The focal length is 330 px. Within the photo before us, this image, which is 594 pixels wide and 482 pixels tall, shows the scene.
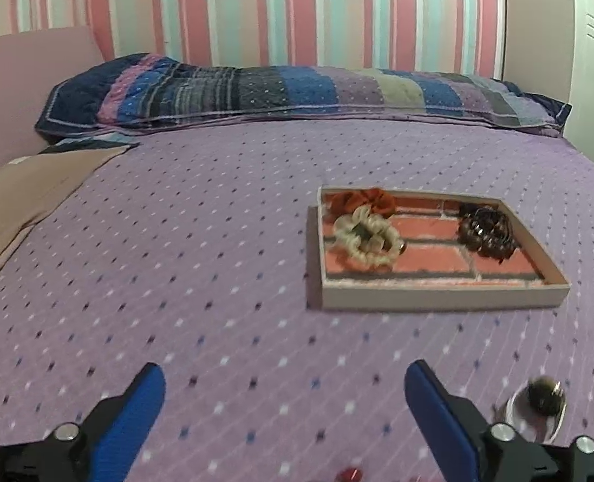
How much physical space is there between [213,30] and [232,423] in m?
1.72

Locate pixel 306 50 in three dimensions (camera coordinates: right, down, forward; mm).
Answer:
(55, -966, 1492)

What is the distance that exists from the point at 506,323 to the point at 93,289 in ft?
1.64

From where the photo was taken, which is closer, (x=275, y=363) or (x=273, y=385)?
(x=273, y=385)

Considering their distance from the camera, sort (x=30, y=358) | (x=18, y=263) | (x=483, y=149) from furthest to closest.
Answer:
(x=483, y=149), (x=18, y=263), (x=30, y=358)

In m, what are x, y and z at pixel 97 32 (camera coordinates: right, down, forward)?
(-1.038, -1.154, 1.295)

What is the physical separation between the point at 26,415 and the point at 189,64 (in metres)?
1.69

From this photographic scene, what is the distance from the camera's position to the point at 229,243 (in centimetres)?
45.1

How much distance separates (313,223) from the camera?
0.49m

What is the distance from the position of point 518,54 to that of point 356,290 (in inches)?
74.66

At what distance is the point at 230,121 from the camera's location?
1.02m

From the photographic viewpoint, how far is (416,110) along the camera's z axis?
106.1cm

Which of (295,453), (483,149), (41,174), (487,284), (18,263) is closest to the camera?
(295,453)

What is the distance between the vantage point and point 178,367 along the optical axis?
27.3 centimetres

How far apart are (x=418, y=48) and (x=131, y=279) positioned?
1.77m

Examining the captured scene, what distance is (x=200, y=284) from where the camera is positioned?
376mm

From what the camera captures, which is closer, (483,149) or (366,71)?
(483,149)

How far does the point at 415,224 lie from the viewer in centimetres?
49.0

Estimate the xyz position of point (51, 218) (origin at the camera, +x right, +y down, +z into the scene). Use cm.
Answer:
(-49.4, -5.7, 54.1)

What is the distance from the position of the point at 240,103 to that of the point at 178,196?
0.58 metres

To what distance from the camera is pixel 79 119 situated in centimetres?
98.3

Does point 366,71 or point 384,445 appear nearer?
point 384,445

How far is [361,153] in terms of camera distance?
2.436 feet
